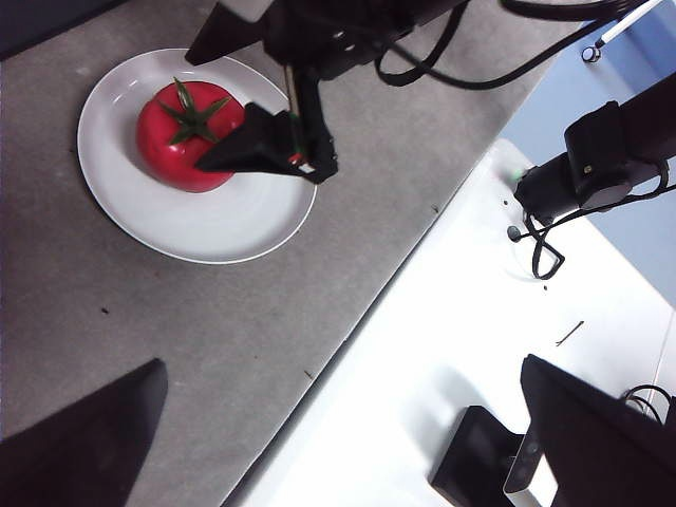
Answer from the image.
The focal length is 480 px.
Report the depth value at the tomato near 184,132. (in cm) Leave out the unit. 34.2
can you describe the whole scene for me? a white plate holding a red tomato sits on a gray surface, with a black robot gripper hovering over it. to the right there's a white surface with another dark robot arm part and some cables, plus a black object near the bottom. dark gripper parts also poke in at the lower corners of the view.
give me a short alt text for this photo a black robot gripper reaches over a red tomato on a white plate.
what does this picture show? it shows a red tomato with a green stem on a round white plate, with a dark robotic gripper right above it.
